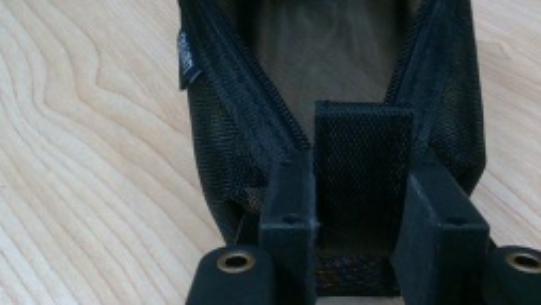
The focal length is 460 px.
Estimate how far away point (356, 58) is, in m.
0.23
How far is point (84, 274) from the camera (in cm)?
15.9
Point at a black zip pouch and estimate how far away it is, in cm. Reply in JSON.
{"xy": [329, 65], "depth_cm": 22.4}
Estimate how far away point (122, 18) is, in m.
0.27
